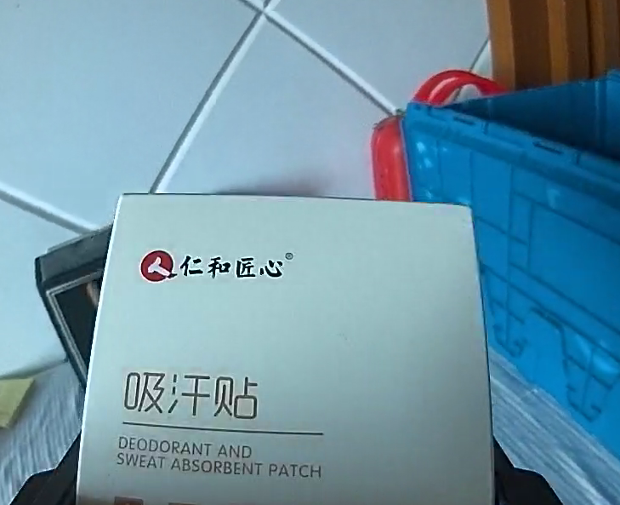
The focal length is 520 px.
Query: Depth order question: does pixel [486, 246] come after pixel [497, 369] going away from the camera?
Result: Nope.
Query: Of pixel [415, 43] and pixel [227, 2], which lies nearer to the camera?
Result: Closer: pixel [227, 2]
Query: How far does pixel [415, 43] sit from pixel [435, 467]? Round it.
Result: That's roughly 0.93 m.
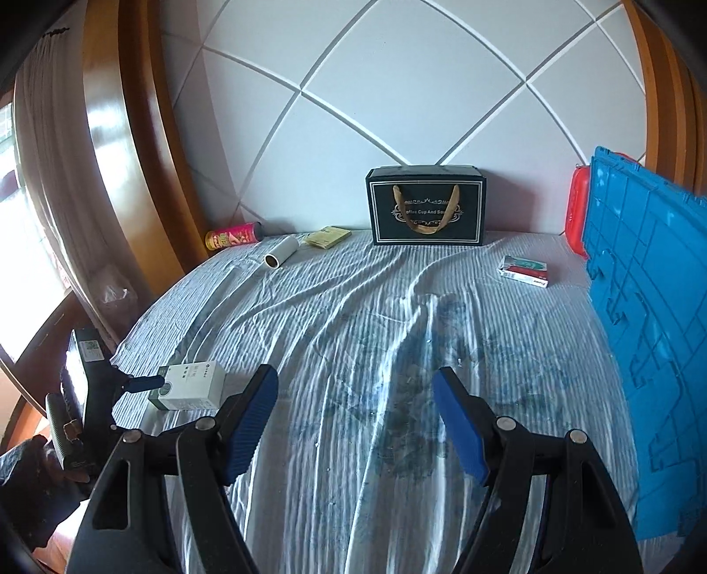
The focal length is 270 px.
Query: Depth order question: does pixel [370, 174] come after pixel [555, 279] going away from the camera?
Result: Yep.
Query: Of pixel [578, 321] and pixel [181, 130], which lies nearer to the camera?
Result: Closer: pixel [578, 321]
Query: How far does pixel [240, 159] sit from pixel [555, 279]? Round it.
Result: That's roughly 0.92 m.
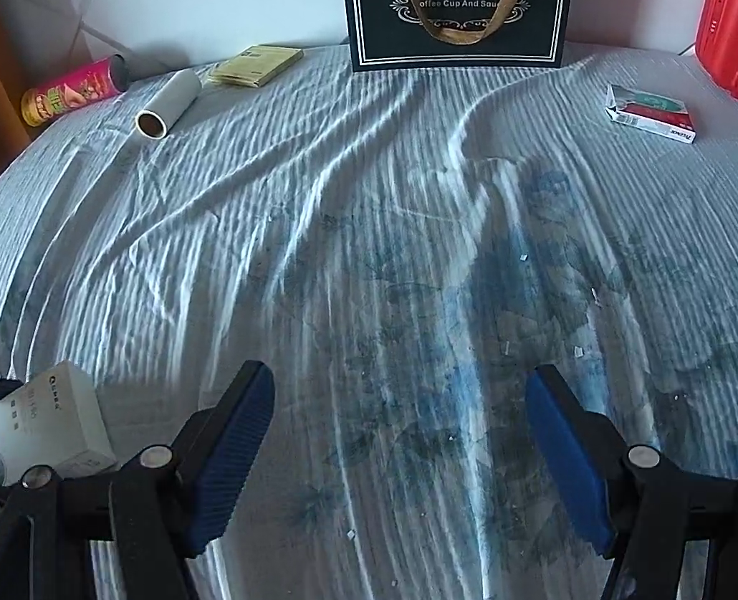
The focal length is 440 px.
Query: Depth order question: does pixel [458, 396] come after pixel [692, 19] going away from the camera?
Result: Nope.
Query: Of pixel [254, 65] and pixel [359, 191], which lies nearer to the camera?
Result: Closer: pixel [359, 191]
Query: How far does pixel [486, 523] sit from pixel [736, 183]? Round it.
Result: That's roughly 0.44 m.
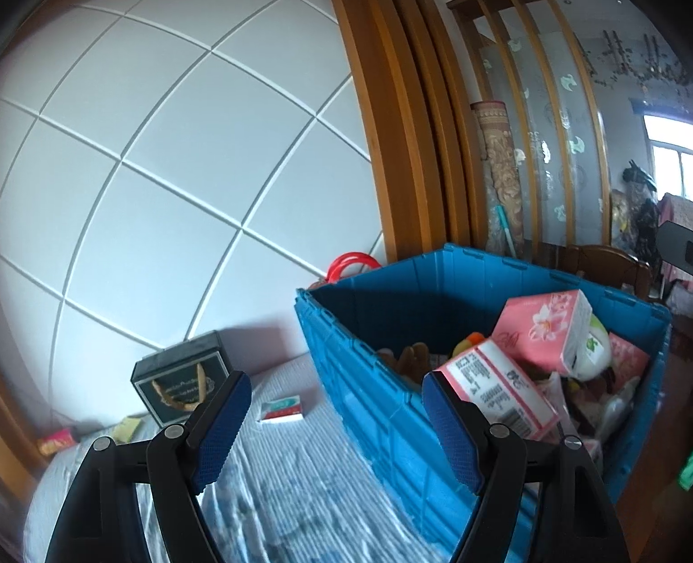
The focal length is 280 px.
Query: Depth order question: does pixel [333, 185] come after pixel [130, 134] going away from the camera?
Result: Yep.
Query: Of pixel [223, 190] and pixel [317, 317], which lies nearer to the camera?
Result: Closer: pixel [317, 317]
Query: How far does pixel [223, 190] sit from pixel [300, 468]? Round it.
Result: That's roughly 0.71 m.
